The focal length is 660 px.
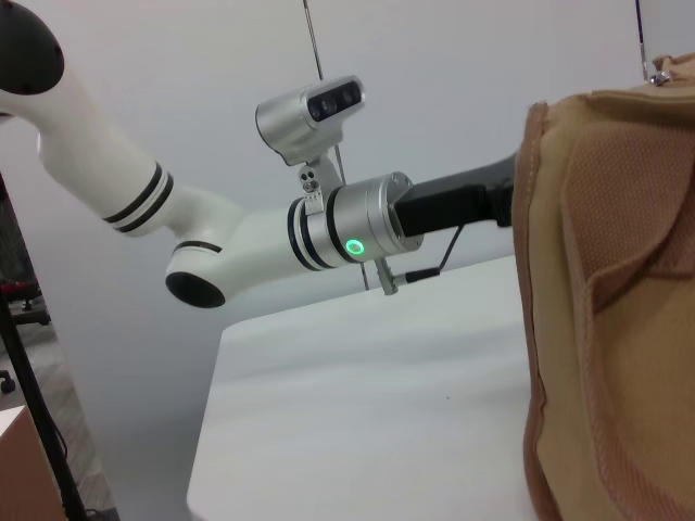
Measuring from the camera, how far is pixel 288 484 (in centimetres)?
43.9

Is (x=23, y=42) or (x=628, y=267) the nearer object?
(x=628, y=267)

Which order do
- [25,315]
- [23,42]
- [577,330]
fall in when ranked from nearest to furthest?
[577,330] → [23,42] → [25,315]

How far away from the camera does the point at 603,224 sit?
317 mm

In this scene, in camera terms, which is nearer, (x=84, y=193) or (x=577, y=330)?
(x=577, y=330)

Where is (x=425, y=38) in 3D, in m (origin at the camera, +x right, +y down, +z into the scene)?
(0.083, -0.265, 0.783)

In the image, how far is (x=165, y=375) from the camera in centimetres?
84.3

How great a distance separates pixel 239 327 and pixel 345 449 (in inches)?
13.94

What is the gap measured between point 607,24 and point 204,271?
1.907 feet

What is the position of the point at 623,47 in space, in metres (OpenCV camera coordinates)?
(0.329, -0.263, 0.813)

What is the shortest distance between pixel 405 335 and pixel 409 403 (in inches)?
5.60

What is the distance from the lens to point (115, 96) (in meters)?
0.754

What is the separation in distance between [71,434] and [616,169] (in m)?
2.361

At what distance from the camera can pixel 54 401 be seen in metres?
2.645

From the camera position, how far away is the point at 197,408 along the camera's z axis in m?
0.858

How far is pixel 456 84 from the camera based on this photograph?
0.800 m

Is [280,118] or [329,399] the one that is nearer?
[280,118]

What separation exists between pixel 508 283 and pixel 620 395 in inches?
17.49

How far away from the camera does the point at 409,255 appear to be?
0.845 m

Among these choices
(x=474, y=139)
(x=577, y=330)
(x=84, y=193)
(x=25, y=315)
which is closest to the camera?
(x=577, y=330)

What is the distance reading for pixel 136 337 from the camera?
827 millimetres

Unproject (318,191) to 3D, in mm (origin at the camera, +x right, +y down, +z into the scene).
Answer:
(-28, -55, 515)

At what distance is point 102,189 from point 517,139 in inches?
20.26
